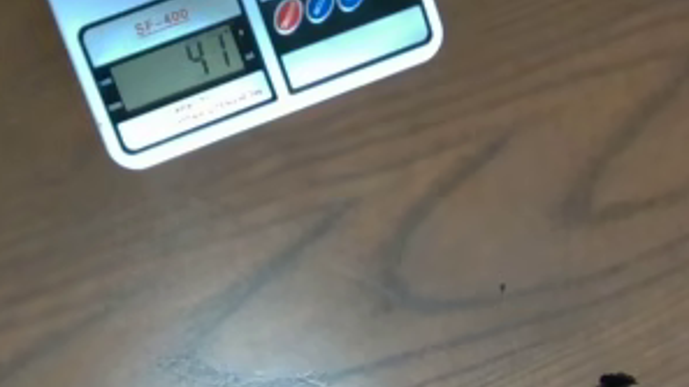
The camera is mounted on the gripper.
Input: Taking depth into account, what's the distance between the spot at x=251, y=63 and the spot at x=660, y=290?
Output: 8.6 in
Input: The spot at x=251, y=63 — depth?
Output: 12.2 in
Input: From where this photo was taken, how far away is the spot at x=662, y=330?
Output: 14.6 in
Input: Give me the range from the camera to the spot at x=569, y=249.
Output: 14.2 in
